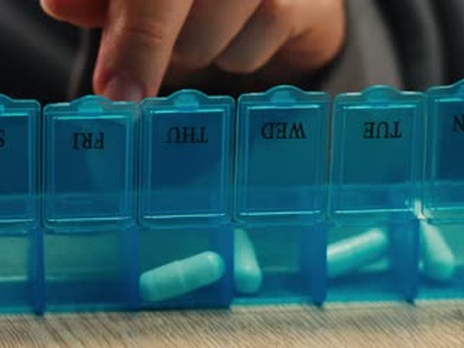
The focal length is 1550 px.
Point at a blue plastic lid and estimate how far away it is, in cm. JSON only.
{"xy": [281, 156], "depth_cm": 33.9}
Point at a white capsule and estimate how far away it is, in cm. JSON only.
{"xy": [181, 276], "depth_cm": 33.7}
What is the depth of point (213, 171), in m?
0.337
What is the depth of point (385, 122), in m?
0.340
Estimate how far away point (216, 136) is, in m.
0.336
